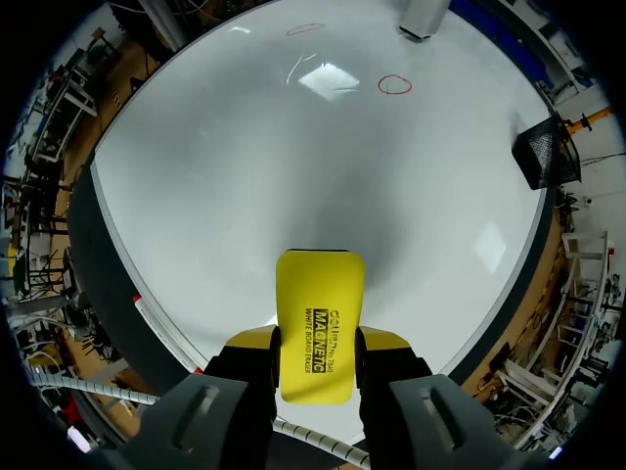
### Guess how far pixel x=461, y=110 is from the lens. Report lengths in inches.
Looks like 6.7 inches.

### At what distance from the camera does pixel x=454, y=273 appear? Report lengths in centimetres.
It's about 16.6 centimetres away.

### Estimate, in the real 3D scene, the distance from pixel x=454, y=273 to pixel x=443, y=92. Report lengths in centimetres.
My estimate is 21.6 centimetres.

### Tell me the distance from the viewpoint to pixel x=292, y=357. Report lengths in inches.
Maybe 4.5 inches.

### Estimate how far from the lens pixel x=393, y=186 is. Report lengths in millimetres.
It's 167 millimetres away.

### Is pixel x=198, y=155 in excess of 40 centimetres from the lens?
No

